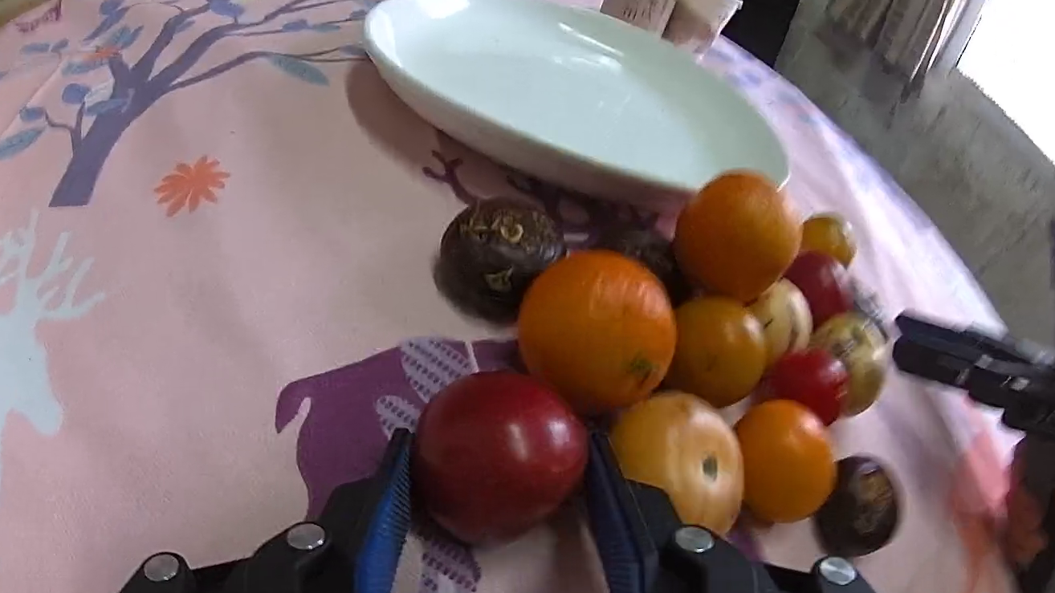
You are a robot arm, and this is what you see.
What's the red round fruit @ (499, 446)'s width? -> About 0.040 m
i need the depth for the red apple @ (820, 279) -> About 0.182 m
Depth estimate for the red round fruit @ (499, 446), please. -> About 0.100 m
